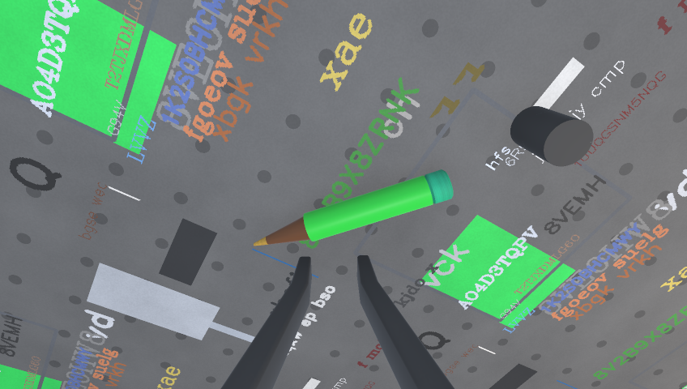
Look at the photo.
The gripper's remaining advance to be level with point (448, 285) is 0.7 centimeters.
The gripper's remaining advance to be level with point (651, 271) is 0.7 centimeters.
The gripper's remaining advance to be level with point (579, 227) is 0.5 centimeters.
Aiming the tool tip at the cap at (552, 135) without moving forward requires 7.5 centimeters to the right and 6.8 centimeters up.
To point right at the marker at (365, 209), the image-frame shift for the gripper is up.
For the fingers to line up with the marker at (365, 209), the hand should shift 1.3 centimeters to the right.
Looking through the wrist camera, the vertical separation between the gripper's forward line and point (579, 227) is 1.7 centimeters up.
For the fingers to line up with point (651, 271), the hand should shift 16.7 centimeters to the right.
